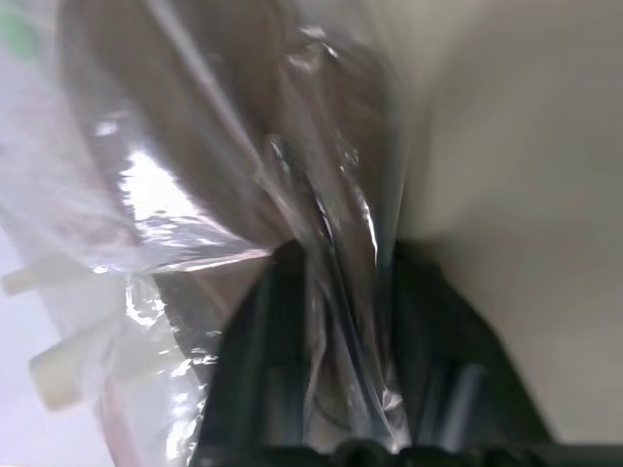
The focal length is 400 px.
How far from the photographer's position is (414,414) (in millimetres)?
79

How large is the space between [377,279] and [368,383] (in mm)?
27

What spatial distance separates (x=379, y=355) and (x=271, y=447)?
3.6cm

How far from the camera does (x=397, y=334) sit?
0.082m

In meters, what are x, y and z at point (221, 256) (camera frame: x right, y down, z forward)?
(-0.023, 0.006, 0.102)

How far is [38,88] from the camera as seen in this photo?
0.118 m

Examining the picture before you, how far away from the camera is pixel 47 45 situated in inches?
4.81

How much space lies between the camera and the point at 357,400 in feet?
0.309

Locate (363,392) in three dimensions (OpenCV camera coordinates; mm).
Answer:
(12, 38, 95)

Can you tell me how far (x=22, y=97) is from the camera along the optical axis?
119mm

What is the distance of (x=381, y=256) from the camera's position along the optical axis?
8.4 centimetres

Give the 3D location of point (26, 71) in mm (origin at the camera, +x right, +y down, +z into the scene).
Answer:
(-85, -49, 118)

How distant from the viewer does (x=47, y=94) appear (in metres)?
0.118

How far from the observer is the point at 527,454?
58mm

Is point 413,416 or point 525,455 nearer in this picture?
point 525,455

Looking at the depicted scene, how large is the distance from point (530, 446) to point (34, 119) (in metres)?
0.148

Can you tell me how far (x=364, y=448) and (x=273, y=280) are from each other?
33 mm

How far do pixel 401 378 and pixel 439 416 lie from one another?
1.2 centimetres

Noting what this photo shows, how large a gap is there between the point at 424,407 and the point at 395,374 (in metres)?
0.011
